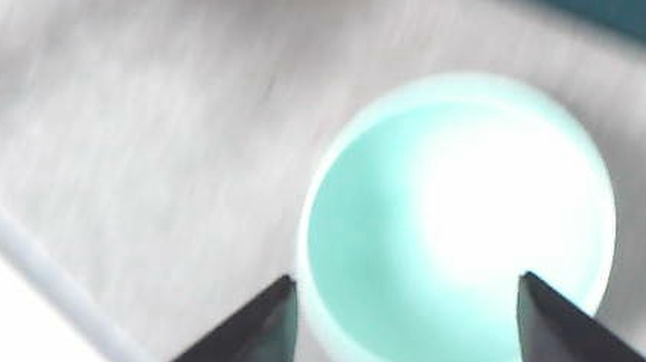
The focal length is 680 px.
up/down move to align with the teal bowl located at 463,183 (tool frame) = down 6.4 centimeters
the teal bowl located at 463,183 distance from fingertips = 19.4 centimeters
